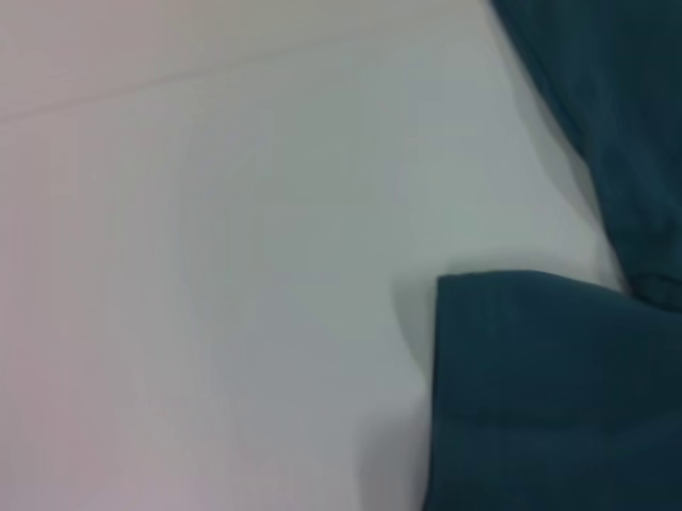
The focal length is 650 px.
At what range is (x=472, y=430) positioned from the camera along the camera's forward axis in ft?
0.69

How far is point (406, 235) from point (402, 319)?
0.03 metres

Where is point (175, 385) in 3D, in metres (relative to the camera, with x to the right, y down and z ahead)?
(-0.056, 0.045, 0.231)

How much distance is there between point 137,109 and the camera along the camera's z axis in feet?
0.95

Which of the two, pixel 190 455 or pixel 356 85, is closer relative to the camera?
pixel 190 455

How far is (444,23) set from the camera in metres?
0.28

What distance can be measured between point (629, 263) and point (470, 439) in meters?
0.08

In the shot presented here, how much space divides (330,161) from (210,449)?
12.0 cm

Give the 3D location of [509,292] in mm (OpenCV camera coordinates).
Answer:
(61, 11, 226)

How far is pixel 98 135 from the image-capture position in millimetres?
285

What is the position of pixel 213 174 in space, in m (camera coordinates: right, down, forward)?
(-0.050, -0.035, 0.268)

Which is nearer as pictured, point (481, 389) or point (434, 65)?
point (481, 389)

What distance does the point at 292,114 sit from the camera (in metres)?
0.28

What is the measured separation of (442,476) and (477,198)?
0.10 m

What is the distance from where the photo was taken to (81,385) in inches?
9.28

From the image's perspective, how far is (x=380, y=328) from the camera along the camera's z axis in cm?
22.9

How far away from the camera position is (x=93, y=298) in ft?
0.82

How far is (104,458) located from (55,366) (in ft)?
0.14

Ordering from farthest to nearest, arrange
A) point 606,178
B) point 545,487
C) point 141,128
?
point 141,128 > point 606,178 > point 545,487

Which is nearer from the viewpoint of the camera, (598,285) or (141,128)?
(598,285)

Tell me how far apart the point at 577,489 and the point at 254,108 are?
191 millimetres

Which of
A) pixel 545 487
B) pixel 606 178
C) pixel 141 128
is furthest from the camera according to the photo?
pixel 141 128

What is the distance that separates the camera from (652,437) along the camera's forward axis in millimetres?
199
